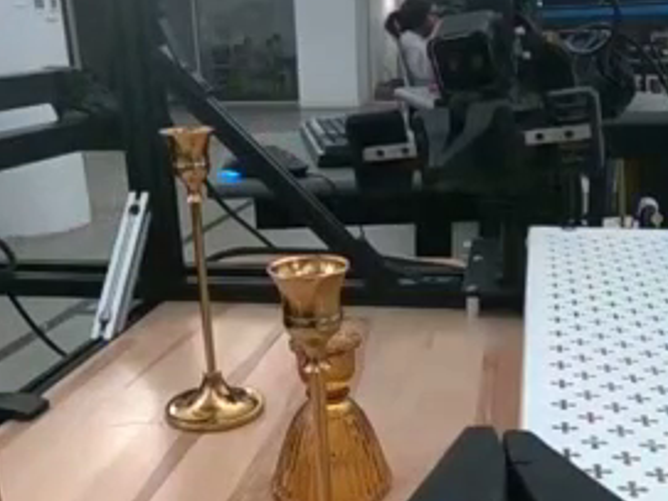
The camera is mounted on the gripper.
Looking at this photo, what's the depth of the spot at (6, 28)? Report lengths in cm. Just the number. 347.9
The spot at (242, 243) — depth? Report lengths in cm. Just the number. 95.5
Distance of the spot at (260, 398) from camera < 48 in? Yes
